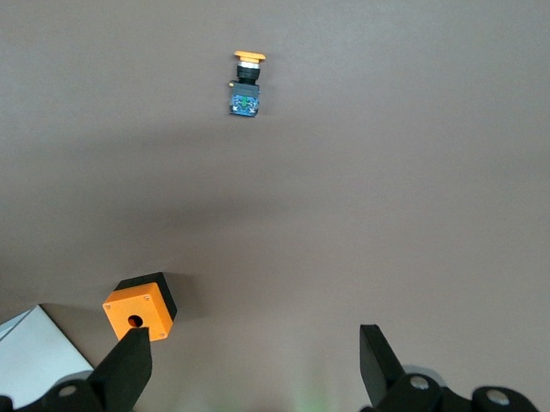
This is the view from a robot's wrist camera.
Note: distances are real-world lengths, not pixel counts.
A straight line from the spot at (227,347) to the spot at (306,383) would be 16cm long.
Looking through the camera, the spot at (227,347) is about 61cm away.
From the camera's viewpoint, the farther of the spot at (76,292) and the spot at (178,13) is the spot at (76,292).
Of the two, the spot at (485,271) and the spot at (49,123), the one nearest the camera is the spot at (49,123).
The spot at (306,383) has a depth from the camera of 64cm.
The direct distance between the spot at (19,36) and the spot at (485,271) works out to 74cm.
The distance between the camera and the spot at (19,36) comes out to 45cm.
